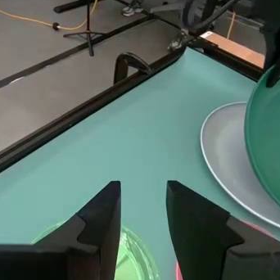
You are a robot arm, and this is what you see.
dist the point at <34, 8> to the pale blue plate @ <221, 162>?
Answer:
Roughly 2.80 metres in a straight line.
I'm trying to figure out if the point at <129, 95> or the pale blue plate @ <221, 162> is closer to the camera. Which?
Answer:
The nearer one is the pale blue plate @ <221, 162>.
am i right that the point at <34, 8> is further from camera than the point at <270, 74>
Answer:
yes
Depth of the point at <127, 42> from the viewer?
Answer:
The point at <127, 42> sits about 2.37 metres away.
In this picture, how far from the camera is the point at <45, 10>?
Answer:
Its depth is about 2.56 metres.
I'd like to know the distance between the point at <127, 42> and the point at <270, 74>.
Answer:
They're about 2.17 metres apart.
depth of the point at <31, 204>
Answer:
Around 0.33 metres.
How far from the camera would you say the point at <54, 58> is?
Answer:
About 2.05 metres.
